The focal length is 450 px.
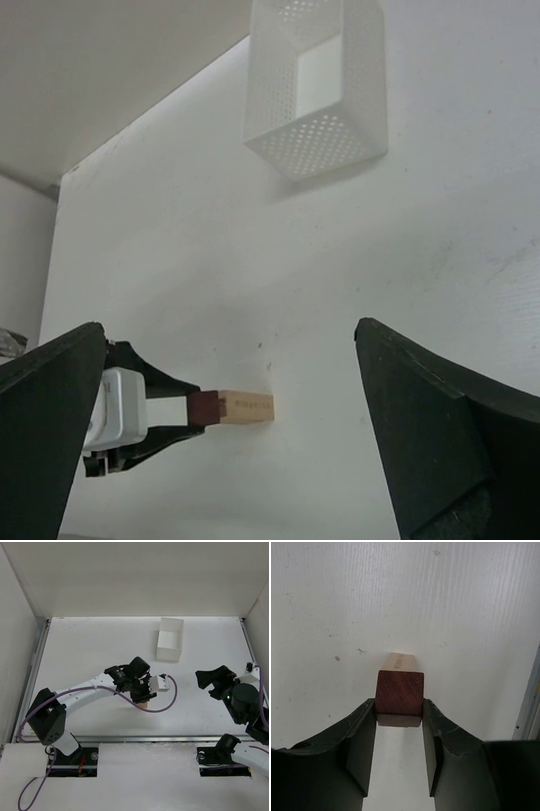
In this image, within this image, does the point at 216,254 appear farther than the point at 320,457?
Yes

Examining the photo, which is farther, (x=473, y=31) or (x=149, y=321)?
(x=149, y=321)

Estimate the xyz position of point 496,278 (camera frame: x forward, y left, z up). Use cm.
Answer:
(37.2, -18.5, -0.7)

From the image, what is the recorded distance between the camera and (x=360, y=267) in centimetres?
45.0

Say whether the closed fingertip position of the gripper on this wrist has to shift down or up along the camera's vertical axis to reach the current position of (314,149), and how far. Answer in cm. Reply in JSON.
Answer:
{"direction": "up", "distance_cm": 14.6}

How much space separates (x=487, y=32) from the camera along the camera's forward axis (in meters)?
0.441

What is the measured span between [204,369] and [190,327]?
0.065 metres

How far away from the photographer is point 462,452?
79 mm

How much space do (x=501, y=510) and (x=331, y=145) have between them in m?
0.425

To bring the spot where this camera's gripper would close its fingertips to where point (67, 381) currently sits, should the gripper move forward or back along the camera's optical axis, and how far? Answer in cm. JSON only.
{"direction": "back", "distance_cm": 3.5}

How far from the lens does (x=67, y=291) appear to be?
0.801 meters

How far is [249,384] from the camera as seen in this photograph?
0.491 meters

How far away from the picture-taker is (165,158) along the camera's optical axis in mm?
723

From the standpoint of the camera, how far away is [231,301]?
54.4 cm

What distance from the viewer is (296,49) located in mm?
578

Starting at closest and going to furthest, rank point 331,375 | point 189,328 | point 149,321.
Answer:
point 331,375
point 189,328
point 149,321

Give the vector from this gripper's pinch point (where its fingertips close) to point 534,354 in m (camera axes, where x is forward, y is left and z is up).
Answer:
(0.192, -0.212, -0.043)

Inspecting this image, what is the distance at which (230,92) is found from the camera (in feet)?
2.189

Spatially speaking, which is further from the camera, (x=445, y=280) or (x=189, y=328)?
(x=189, y=328)

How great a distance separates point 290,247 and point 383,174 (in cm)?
12.9

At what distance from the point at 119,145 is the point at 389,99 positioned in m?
0.545

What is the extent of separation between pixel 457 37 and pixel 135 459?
0.491 m

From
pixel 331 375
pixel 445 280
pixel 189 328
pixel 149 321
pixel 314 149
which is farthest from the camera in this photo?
pixel 149 321

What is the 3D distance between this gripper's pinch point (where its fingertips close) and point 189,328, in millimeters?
440

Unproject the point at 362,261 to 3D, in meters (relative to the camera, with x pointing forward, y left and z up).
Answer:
(0.451, -0.092, 0.008)

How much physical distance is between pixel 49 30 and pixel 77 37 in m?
0.042

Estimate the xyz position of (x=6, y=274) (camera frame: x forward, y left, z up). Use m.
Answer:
(0.888, 0.548, -0.008)
